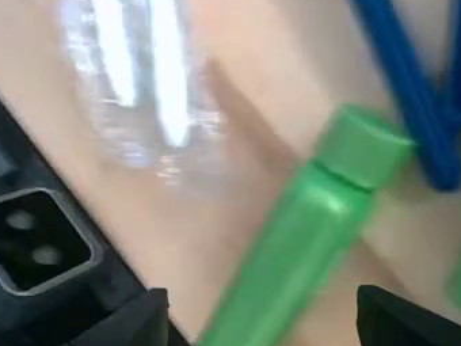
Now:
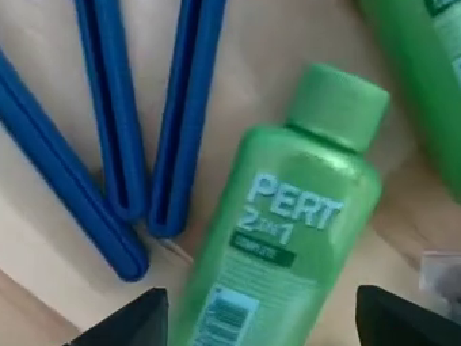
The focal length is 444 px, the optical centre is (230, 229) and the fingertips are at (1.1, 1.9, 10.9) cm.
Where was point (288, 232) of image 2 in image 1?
out of view
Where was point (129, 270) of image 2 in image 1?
[443, 181]
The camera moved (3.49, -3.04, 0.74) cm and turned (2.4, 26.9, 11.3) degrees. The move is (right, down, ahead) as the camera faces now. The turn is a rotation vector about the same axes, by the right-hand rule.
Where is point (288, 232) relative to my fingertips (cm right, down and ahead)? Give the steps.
In image 1: out of view, so can't triangulate
Estimated depth: about 9.1 cm
Right of the camera = (x - centre x) * depth / focal length = (288 - 230) * 9.1 / 444 = 1.2 cm
Down from the camera = (y - centre y) * depth / focal length = (232 - 229) * 9.1 / 444 = 0.1 cm
Offset = (right, down, depth) - fingertips = (1.2, 0.1, 9.1) - (1.1, 1.9, 10.9) = (0.1, -1.8, -1.8) cm
Is that point where the fingertips would close? no
